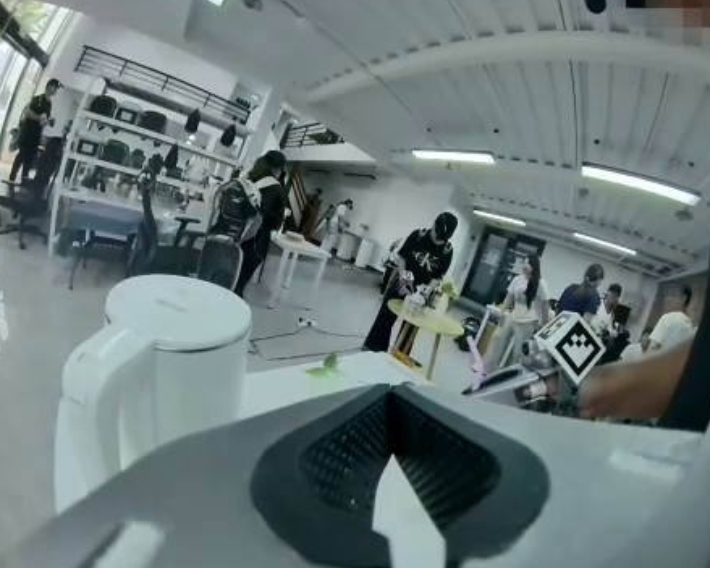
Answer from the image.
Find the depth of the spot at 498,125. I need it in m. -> I'd say 2.120 m.
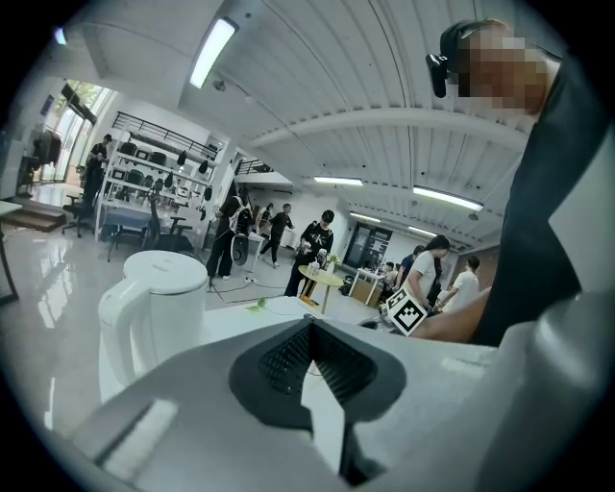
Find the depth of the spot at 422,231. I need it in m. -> I'd say 3.627 m.
